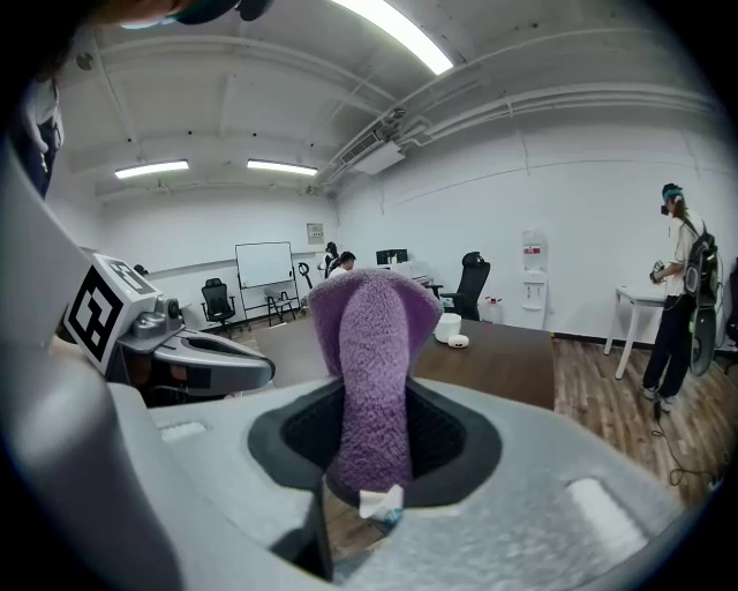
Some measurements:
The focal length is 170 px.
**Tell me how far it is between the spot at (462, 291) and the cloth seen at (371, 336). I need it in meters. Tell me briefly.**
About 2.17 meters, straight-line.

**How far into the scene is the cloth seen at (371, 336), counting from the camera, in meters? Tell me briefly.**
Depth: 0.09 meters.

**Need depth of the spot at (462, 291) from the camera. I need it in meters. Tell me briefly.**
Depth: 1.96 meters.

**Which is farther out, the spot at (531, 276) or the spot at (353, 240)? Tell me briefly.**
The spot at (353, 240) is further.

